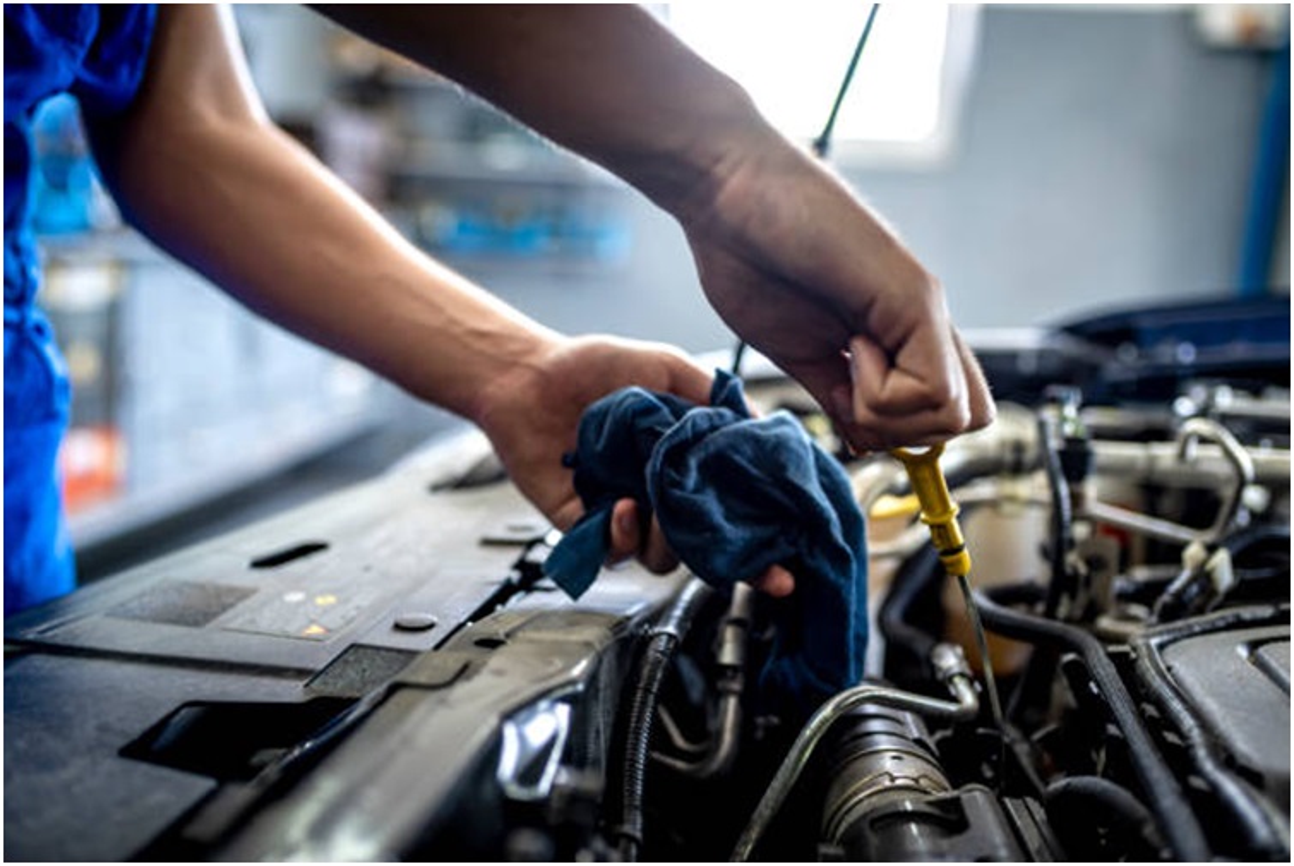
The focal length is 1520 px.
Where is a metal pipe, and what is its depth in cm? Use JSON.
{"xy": [844, 705], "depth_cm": 80.6}
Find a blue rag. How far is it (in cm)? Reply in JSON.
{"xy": [730, 518], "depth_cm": 85.4}
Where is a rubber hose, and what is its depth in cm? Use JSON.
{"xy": [647, 710], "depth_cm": 80.1}
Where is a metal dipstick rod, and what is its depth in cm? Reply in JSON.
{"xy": [948, 547], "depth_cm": 85.9}
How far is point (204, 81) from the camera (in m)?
1.159
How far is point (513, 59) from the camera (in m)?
0.756
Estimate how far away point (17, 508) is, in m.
1.069
